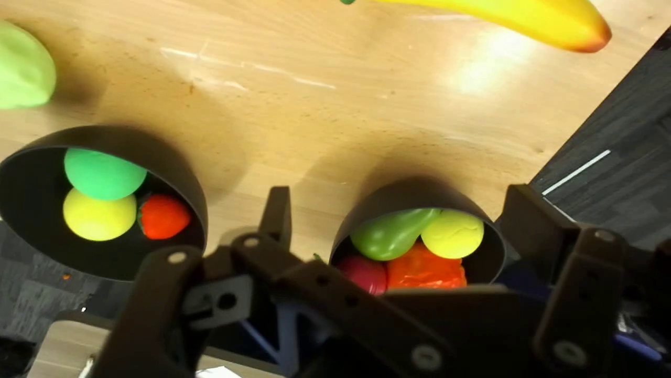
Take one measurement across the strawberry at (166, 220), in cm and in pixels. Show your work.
True size ~ 4.4 cm
Edges: (166, 195), (166, 239)
Size in the image = 239 - 195 = 44 px
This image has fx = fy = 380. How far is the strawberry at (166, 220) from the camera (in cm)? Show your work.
Distance from the camera = focal length * true size / size in the image = 380 * 4.4 / 44 = 38.0 cm
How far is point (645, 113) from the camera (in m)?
1.210
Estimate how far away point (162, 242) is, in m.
0.384
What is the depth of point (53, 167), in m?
0.338
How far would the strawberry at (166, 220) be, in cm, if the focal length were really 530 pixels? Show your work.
Distance from the camera = focal length * true size / size in the image = 530 * 4.4 / 44 = 53.0 cm
